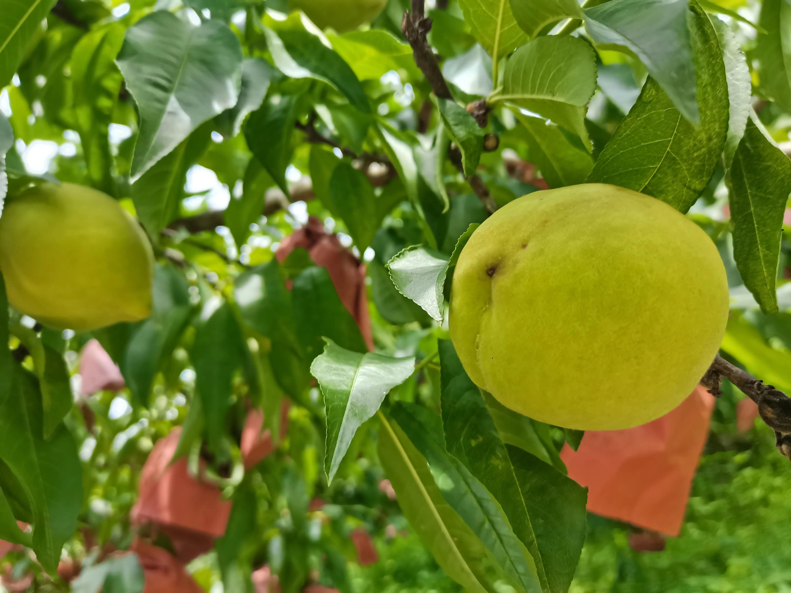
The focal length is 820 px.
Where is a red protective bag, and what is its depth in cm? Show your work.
Position in the image: (645, 466)
Edges: (588, 504), (713, 407)
Size in pixels = √((713 − 588)² + (504 − 407)²) = 158 px
Actual size ≈ 11.0 cm
Distance = focal length × actual size ÷ size in pixels = 820 × 11.0 ÷ 158 = 57.1 cm
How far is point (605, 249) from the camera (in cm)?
37.8
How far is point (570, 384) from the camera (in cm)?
38.2
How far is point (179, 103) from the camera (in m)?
0.452
